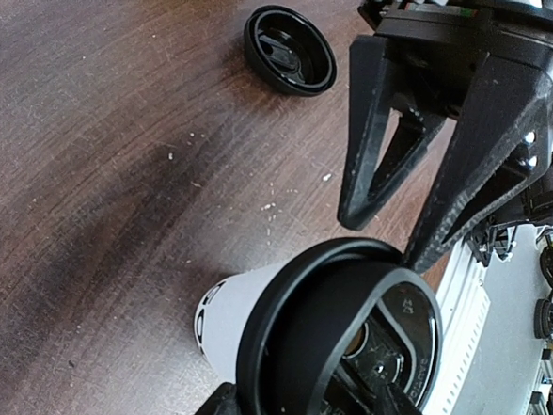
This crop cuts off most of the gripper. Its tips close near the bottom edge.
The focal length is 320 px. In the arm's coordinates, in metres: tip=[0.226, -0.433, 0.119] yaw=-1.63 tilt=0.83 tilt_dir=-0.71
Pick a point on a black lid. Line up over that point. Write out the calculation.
Black lid: at (290, 54)
Spot straight below the gripper: (309, 399)
Error right in the image ≈ 0.042 m, ignoring height (the point only appears left of the landing spot because of the viewpoint)
Error up in the image ≈ 0.232 m
Image right, in the arm's axes = (cos(yaw), sin(yaw)) = (cos(-1.63), sin(-1.63)) = (-0.059, -0.998)
Image up, in the arm's axes = (-sin(yaw), cos(yaw)) = (0.998, -0.059)
Move = error right × image right + error up × image up = 0.042 × (-0.059, -0.998) + 0.232 × (0.998, -0.059) = (0.229, -0.056) m
New position = tip + move = (0.226, -0.433) + (0.229, -0.056) = (0.455, -0.489) m
Distance to move = √(0.229² + (-0.056)²) = 0.236 m
Lined up before moving (within 0.02 m)? 0.236 ≥ 0.02, so no
